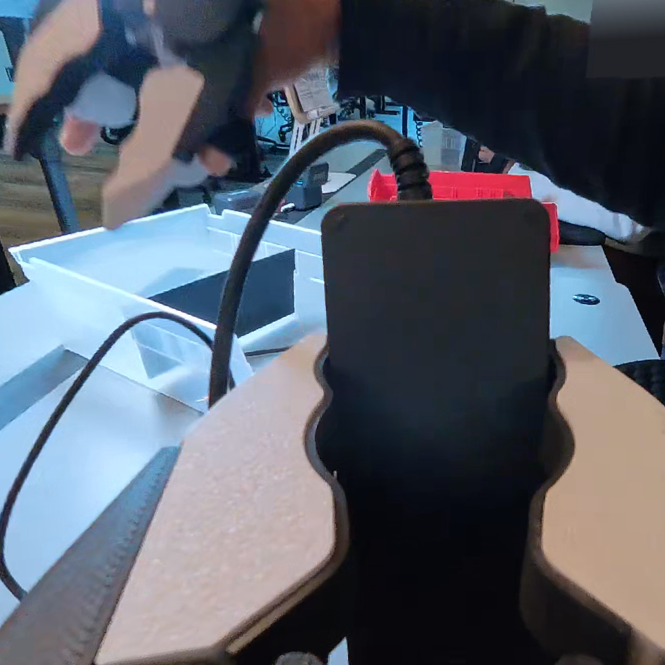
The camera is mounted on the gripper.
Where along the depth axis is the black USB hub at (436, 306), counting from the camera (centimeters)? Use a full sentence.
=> The black USB hub at (436, 306) lies at roughly 10.8 cm from the camera.
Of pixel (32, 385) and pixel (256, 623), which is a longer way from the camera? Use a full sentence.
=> From the camera's viewpoint, the farther of pixel (32, 385) and pixel (256, 623) is pixel (32, 385).
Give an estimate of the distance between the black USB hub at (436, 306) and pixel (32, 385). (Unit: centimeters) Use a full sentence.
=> The distance of the black USB hub at (436, 306) from pixel (32, 385) is about 52.5 cm.
